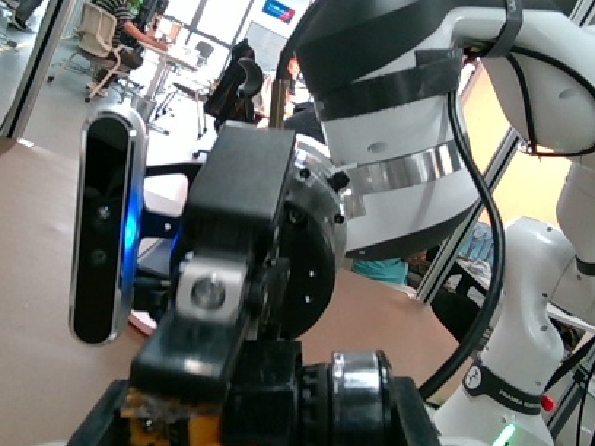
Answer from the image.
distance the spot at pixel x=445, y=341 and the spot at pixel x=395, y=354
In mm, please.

approx. 276 mm

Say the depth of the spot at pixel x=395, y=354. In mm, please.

approx. 1229 mm

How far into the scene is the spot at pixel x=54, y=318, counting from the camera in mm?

approx. 801 mm

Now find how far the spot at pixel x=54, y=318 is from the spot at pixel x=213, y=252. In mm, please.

approx. 749 mm

